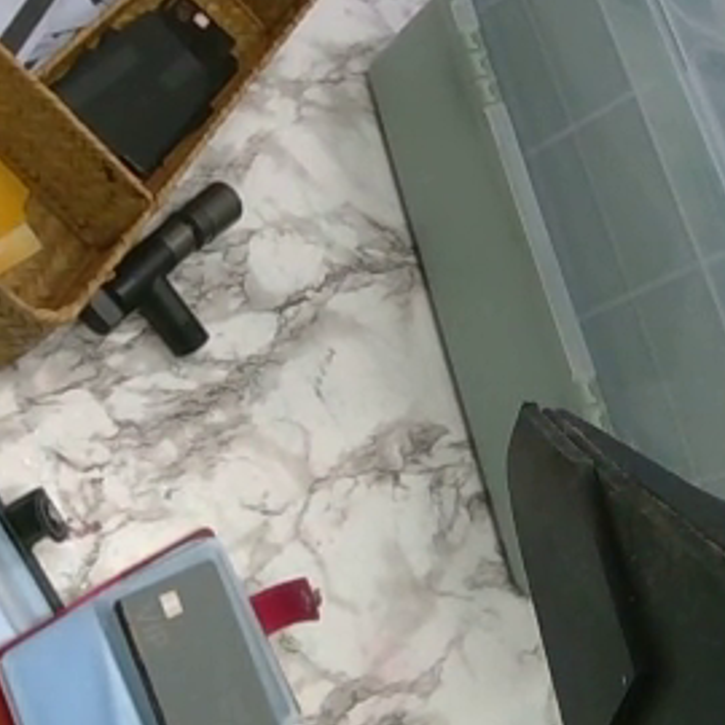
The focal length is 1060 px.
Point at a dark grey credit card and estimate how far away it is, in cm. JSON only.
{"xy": [191, 653], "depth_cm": 48.0}
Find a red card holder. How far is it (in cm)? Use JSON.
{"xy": [288, 605], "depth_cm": 51.5}
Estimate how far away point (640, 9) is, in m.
0.63
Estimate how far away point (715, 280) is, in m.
0.57
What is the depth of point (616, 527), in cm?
11.1
